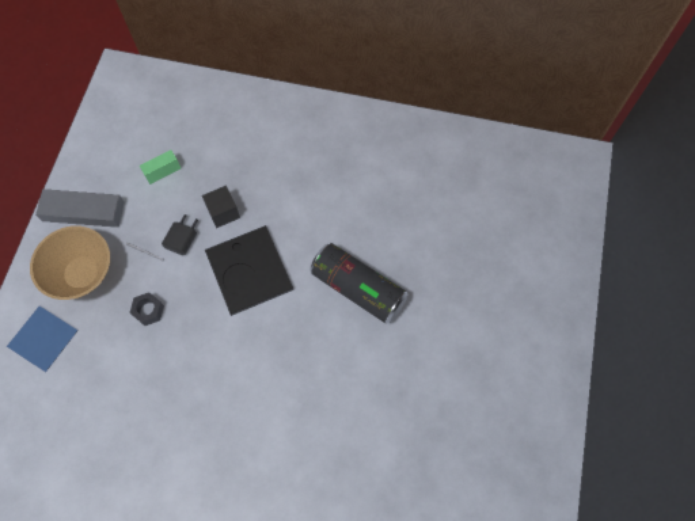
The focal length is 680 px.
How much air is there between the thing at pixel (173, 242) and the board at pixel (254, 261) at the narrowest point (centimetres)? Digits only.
2.2
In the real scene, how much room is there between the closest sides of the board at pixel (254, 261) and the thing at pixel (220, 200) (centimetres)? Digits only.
2.9
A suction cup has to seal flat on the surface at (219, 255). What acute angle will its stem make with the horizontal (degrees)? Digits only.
90
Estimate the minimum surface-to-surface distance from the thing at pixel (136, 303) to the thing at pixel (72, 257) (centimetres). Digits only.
4.7
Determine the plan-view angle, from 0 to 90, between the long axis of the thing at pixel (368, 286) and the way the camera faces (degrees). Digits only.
54
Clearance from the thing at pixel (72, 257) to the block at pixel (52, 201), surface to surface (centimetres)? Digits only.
3.0
